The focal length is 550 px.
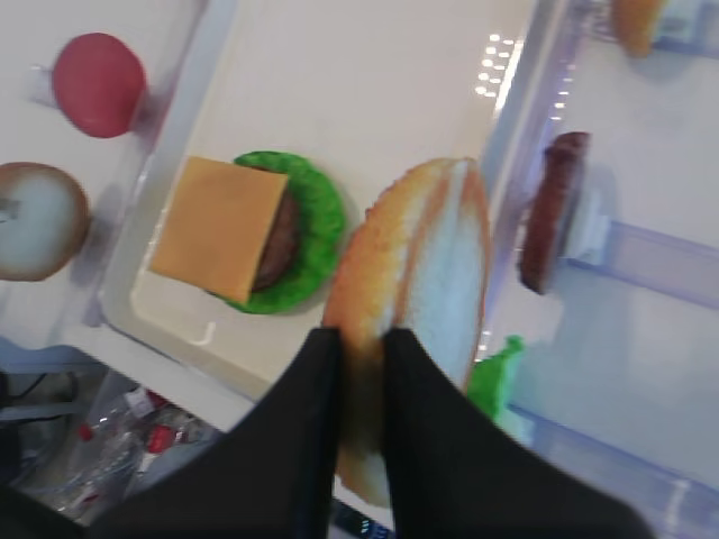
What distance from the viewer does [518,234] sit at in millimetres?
352

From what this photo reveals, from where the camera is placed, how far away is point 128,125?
17.67 inches

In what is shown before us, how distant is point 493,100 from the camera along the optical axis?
37.1 centimetres

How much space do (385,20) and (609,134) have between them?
18.2 cm

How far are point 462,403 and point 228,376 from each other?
0.333 meters

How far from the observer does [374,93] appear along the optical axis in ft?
1.325

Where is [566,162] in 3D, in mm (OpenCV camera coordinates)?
(96, -42, 259)

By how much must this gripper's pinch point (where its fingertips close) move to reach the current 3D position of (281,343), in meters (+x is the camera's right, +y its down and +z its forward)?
(-0.058, 0.041, 0.272)

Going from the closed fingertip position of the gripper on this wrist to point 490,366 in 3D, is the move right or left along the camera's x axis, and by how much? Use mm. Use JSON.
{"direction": "right", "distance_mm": 65}

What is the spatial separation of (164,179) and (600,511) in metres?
0.442

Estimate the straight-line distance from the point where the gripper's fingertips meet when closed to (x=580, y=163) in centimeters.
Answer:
19.2

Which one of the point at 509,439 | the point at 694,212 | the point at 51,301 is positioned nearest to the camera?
the point at 509,439

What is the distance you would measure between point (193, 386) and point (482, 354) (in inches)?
8.54

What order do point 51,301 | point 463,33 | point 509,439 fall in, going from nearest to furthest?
point 509,439, point 463,33, point 51,301

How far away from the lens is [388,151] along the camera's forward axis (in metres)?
0.391

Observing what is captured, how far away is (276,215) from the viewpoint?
357 mm

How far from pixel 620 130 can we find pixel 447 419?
1.034 feet

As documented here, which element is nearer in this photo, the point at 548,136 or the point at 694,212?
the point at 694,212

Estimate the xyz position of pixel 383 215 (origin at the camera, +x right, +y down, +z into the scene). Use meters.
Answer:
(0.005, -0.008, 0.126)

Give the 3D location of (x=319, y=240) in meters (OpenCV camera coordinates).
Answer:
(-0.029, -0.008, 0.371)

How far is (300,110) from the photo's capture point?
0.424m

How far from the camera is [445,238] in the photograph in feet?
0.447

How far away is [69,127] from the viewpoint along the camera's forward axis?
1.664 feet

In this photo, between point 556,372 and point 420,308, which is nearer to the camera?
point 420,308

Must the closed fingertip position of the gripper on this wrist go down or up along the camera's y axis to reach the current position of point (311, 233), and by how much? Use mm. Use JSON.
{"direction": "up", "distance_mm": 38}

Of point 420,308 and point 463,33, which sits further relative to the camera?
point 463,33

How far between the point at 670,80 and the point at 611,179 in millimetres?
69
